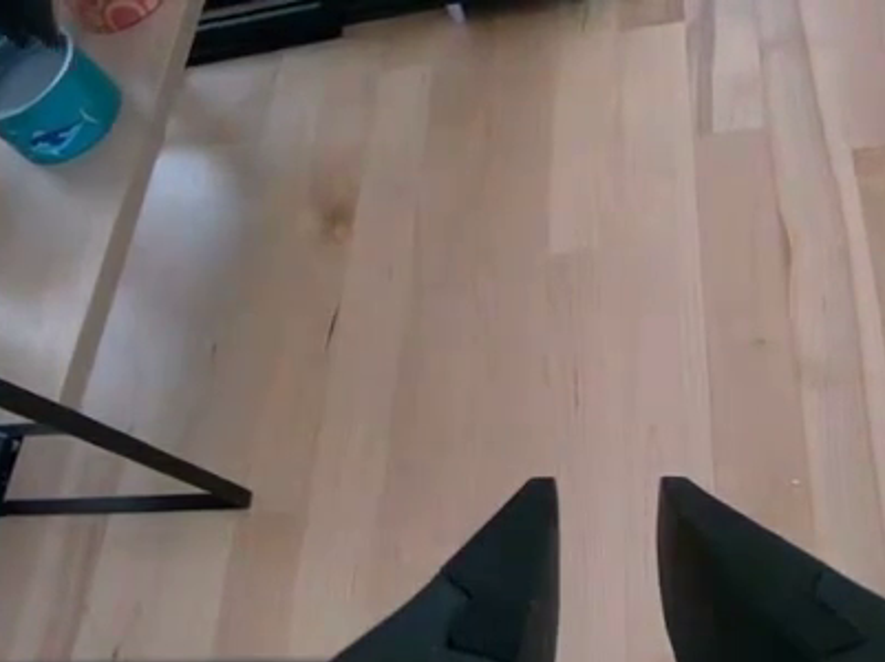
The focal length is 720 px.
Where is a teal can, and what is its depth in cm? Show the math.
Location: (38, 91)
Endpoints: (0, 137), (85, 56)
Size in pixels = sqrt((85 - 0)^2 + (137 - 56)^2) = 117 px
Real size: about 5.8 cm
Distance = focal length * real size / size in pixels = 720 * 5.8 / 117 = 35.7 cm
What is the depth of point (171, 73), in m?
0.392
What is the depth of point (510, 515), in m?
0.089
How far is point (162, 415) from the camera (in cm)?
47.8
